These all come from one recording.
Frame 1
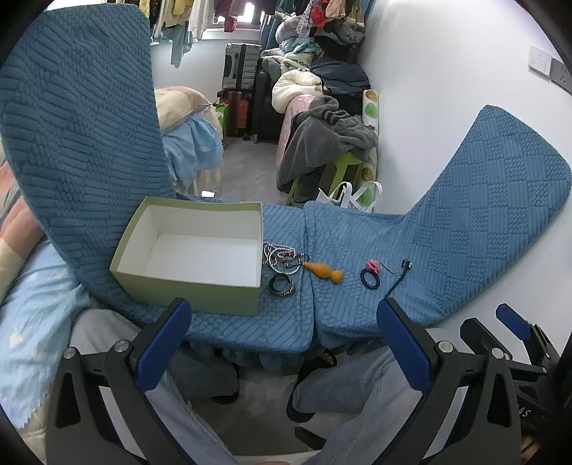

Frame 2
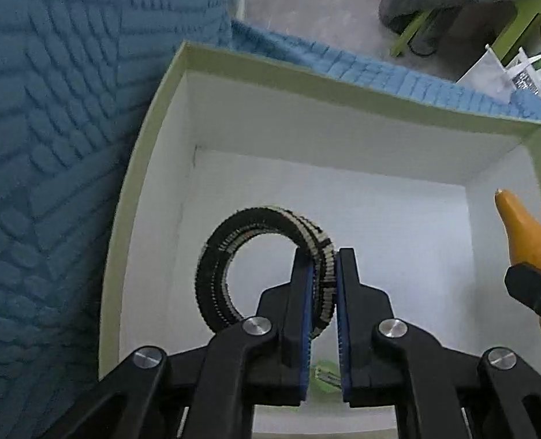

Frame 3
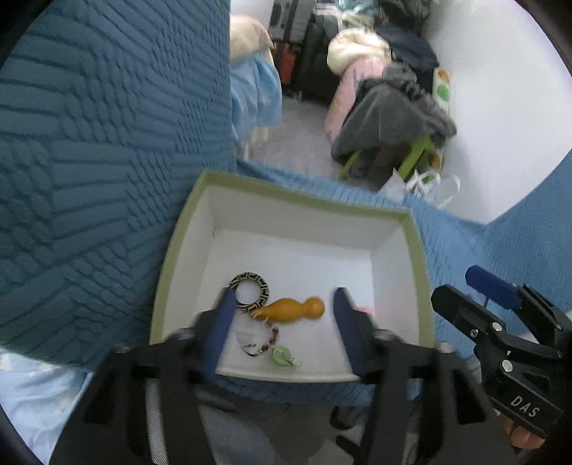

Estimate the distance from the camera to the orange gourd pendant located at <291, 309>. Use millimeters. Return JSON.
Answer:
{"value_mm": 241}
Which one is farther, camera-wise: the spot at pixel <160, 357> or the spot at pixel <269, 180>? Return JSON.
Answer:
{"value": "spot at pixel <269, 180>"}
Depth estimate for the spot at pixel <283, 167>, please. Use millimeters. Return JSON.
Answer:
{"value_mm": 1010}
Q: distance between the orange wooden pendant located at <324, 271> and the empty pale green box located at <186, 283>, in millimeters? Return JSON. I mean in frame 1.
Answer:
{"value_mm": 267}
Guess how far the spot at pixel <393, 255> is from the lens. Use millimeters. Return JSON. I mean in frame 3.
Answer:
{"value_mm": 257}
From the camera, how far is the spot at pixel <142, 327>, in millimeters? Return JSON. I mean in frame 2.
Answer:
{"value_mm": 166}
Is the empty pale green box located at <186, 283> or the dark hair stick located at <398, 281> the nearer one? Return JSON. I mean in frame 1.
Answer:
{"value": "empty pale green box"}
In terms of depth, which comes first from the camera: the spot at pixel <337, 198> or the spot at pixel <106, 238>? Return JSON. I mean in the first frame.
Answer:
{"value": "spot at pixel <106, 238>"}
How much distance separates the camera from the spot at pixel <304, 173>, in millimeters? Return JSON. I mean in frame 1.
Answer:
{"value_mm": 1043}
